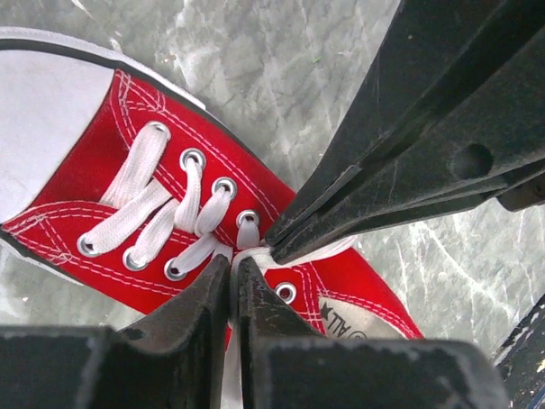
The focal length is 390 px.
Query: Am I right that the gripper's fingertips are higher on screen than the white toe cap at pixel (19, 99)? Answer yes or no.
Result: no
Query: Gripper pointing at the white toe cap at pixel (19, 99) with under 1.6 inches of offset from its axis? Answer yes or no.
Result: no
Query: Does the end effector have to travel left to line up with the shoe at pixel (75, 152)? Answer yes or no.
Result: yes
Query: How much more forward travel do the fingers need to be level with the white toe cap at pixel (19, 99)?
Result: approx. 1.0 inches
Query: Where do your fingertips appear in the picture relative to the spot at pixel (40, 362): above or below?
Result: above
